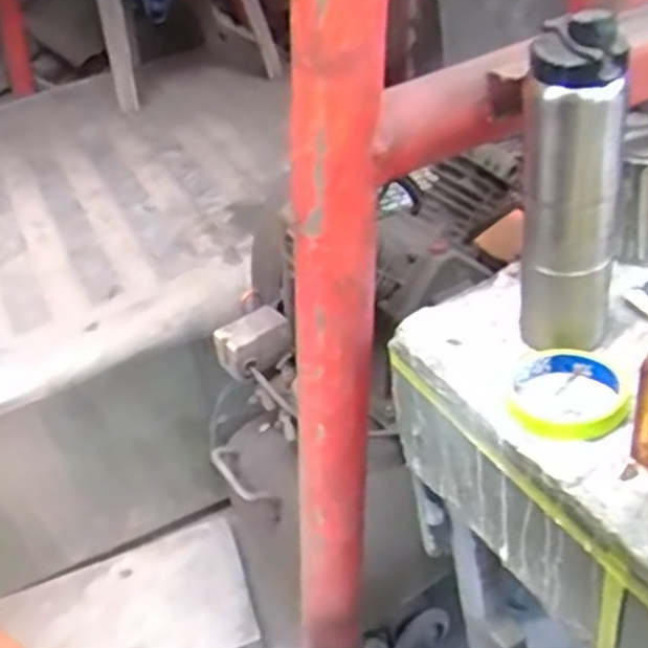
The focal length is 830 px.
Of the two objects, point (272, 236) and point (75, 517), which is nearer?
point (272, 236)

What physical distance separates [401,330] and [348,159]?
0.156 m

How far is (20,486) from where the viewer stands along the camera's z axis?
4.407ft

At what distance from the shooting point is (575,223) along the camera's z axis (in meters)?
0.597

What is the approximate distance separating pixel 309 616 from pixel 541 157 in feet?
1.990

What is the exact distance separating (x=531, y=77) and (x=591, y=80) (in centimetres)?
4.0

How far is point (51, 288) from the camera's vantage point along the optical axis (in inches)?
57.91

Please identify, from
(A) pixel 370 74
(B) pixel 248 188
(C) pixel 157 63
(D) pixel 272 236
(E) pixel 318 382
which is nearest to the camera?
(A) pixel 370 74

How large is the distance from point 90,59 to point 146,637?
1675 millimetres

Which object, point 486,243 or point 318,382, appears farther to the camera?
point 486,243

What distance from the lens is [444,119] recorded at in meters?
0.688

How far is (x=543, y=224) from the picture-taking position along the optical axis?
0.611 metres

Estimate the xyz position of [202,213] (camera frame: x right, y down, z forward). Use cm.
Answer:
(-23.0, -21.0, 157.5)

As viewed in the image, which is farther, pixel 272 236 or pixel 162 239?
pixel 162 239

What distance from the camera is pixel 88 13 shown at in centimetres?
240.3

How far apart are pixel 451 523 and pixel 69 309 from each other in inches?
32.95

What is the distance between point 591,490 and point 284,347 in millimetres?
568

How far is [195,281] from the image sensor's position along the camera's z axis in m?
1.377

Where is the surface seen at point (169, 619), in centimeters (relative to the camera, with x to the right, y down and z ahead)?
(-26.0, 49.4, 137.3)

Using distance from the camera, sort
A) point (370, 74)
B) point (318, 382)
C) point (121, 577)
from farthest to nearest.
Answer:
point (121, 577), point (318, 382), point (370, 74)

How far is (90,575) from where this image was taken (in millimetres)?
1438

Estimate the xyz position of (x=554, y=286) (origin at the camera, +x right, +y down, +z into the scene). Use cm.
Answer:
(17.4, -2.8, 62.3)

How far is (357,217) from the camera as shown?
27.38 inches
